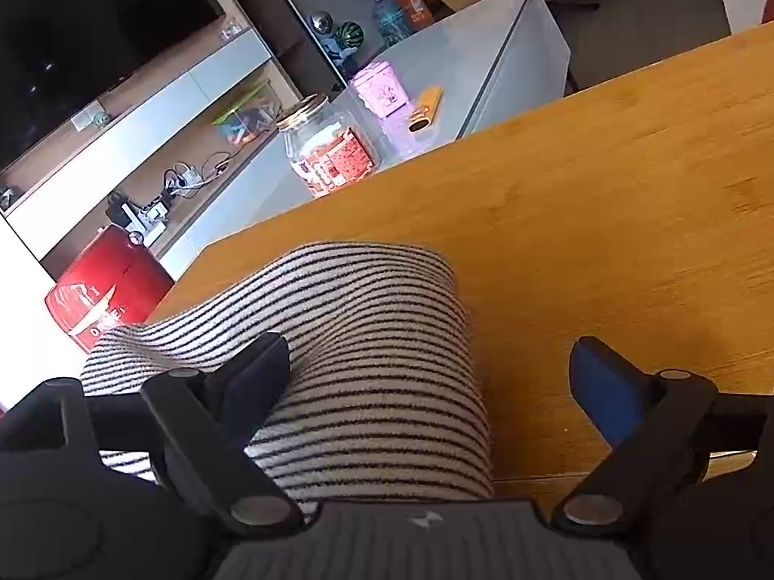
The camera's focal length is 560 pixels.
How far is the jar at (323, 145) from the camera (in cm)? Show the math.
True span: about 11.0 cm
Endpoints: (291, 165), (356, 125)
Span in pixels = sqrt((356 - 291)^2 + (165 - 125)^2) = 76 px
Depth = focal length * true span / span in pixels = 560 * 11.0 / 76 = 81.1 cm
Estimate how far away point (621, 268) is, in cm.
19.8
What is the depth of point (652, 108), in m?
0.275
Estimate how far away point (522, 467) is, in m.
0.151
